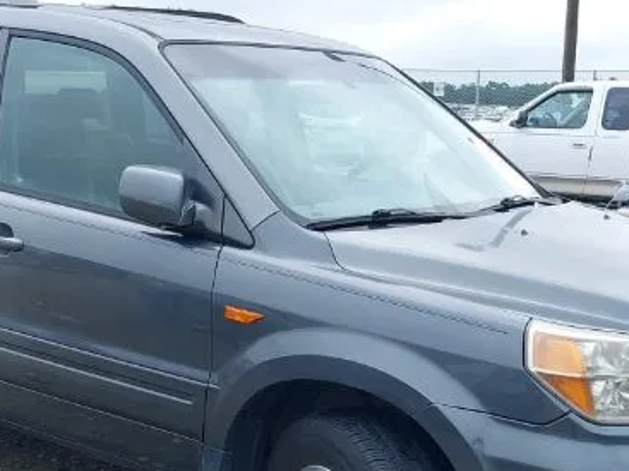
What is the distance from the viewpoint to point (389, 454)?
3263 mm

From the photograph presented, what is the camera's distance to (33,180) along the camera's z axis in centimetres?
425

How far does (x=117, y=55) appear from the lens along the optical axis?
13.5 ft

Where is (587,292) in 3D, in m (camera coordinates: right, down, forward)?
(0.73, 0.15, 3.23)

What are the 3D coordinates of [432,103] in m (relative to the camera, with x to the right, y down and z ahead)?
(0.49, -0.54, 5.00)

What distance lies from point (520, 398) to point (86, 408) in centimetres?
163

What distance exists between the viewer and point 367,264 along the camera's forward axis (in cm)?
344

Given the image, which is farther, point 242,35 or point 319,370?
point 242,35

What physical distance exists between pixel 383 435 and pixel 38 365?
1399 millimetres

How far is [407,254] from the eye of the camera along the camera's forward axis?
347 centimetres

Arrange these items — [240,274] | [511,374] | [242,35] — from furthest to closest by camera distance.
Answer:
[242,35], [240,274], [511,374]

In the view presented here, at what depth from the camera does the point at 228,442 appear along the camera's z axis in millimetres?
3643

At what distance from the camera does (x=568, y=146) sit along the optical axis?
14.6 m

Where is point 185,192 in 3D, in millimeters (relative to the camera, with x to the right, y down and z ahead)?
(-383, -126, 3640)

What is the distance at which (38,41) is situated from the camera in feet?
14.4

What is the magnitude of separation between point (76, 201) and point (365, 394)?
4.25 feet

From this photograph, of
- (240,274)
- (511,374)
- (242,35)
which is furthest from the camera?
(242,35)

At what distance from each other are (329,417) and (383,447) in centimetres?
22

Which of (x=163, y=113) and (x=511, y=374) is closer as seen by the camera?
(x=511, y=374)

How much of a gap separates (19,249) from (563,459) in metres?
2.06

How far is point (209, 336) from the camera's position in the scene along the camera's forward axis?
3641 millimetres

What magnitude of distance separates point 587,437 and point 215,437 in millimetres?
1195

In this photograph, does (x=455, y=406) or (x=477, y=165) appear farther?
(x=477, y=165)
